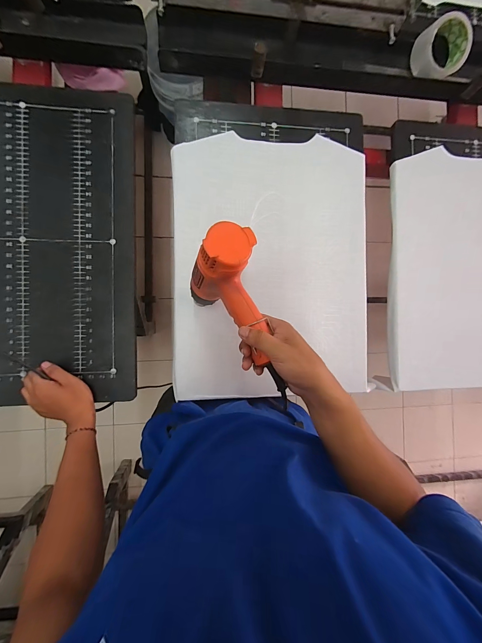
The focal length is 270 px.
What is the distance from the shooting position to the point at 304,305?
578mm

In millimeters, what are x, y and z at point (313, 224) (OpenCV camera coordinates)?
(152, -204, 576)

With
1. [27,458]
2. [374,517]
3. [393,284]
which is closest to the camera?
[374,517]

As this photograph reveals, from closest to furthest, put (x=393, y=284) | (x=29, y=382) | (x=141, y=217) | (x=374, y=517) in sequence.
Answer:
(x=374, y=517), (x=29, y=382), (x=393, y=284), (x=141, y=217)

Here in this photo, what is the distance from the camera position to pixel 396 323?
2.030ft

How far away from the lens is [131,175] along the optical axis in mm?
545

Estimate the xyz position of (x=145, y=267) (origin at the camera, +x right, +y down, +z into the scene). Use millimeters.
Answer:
(-469, -265, 1342)

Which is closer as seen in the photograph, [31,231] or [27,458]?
[31,231]

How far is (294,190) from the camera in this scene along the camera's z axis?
1.872 ft

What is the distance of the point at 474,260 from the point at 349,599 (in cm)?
73.2

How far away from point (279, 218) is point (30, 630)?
668mm

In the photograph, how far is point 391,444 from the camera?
1.639 m

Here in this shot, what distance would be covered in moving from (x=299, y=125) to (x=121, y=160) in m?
0.372

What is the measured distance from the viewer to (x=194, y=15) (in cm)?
52.8

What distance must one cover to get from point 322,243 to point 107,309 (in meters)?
0.456

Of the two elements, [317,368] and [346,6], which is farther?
[346,6]

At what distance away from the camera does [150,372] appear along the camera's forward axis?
4.515 ft

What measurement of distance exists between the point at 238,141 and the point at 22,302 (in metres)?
0.524

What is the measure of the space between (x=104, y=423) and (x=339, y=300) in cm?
129.4

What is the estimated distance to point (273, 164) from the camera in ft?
1.845

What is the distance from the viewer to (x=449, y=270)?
2.121 feet

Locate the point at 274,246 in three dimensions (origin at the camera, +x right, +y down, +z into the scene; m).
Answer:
(0.068, -0.154, 0.561)

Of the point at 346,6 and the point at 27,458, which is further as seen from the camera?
the point at 27,458
